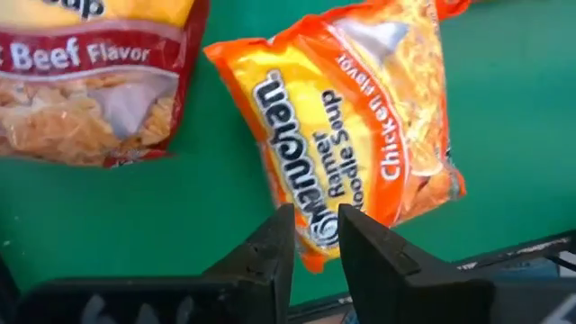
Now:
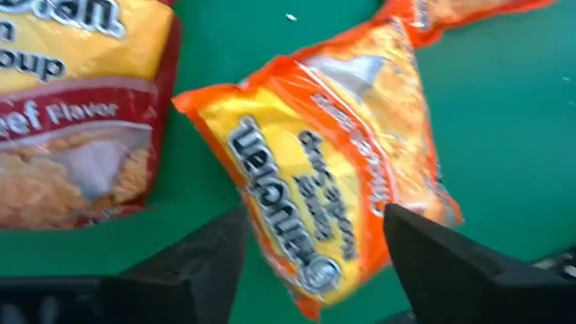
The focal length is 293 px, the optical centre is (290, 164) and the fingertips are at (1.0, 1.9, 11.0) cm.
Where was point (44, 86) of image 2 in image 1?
[85, 25]
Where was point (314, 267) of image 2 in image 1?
[324, 223]
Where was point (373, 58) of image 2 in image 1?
[398, 25]
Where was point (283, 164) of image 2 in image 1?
[304, 120]
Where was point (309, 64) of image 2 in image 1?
[336, 25]
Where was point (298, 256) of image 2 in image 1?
[310, 210]
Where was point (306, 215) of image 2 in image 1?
[321, 172]
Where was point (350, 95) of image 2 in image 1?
[373, 60]
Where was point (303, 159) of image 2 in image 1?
[323, 117]
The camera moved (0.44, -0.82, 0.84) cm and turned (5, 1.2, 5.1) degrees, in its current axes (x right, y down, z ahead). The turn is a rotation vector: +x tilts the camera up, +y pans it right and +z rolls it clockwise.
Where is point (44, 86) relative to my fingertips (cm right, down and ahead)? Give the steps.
Match in image 1: (85, 25)
Lens distortion: small
Corrected for the turn = (85, 25) rotated by (-5, -1.2, -5.1) degrees = (73, 72)
Parallax in x = 73 - 44 = 29 px
Pixels from centre = 73 - 290 = -217 px
Depth = (focal length * move right - pixels from centre * move ahead) / parallax = (293 * 0.44 - (-217) * 0.84) / 29 = (128.92 - (-182.28)) / 29 = 311.2 / 29 = 10.7 cm
Right of the camera = (x - centre x) * depth / focal length = (44 - 290) * 10.7 / 293 = -9.0 cm
Down from the camera = (y - centre y) * depth / focal length = (86 - 164) * 10.7 / 293 = -2.8 cm
From the fingertips = (right, down, depth) - fingertips = (-9.0, -2.8, 10.7) - (1.0, 1.9, 11.0) = (-10.0, -4.7, -0.3) cm
Is that point where the fingertips would close? no
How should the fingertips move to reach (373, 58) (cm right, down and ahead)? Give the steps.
Match in image 1: (398, 25)
Lens distortion: small, but the parallax is too slight for a reliable depth
Depth ~ 12.9 cm
Right of the camera = (x - centre x) * depth / focal length = (373 - 290) * 12.9 / 293 = 3.7 cm
Down from the camera = (y - centre y) * depth / focal length = (58 - 164) * 12.9 / 293 = -4.7 cm
From the fingertips = (right, down, depth) - fingertips = (3.7, -4.7, 12.9) - (1.0, 1.9, 11.0) = (2.7, -6.6, 1.9) cm
Is that point where the fingertips would close? no
